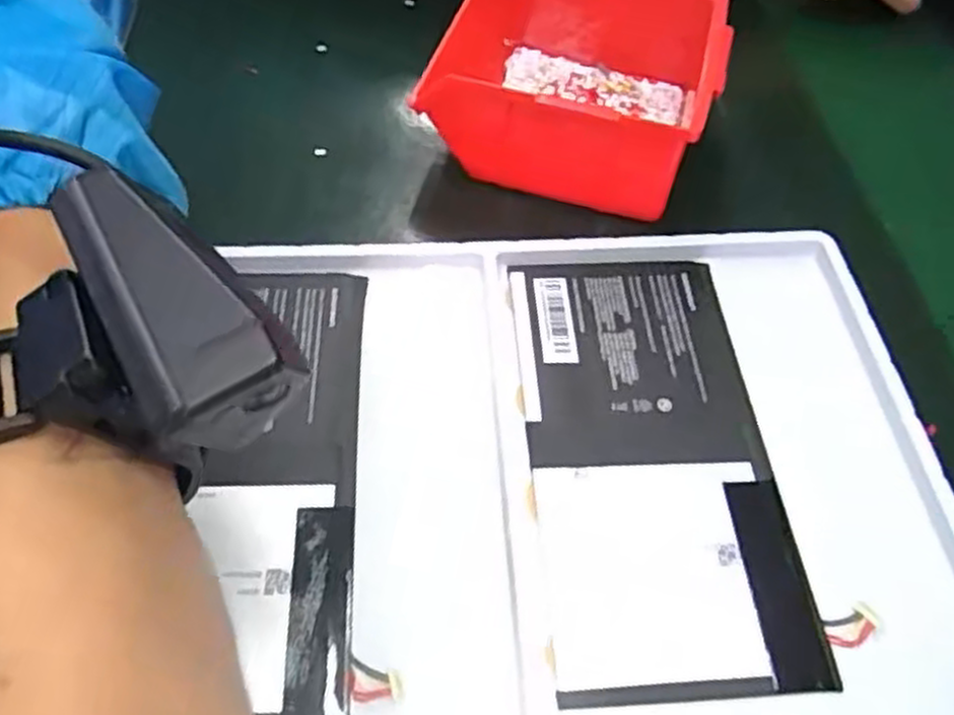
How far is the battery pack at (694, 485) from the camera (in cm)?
31.0
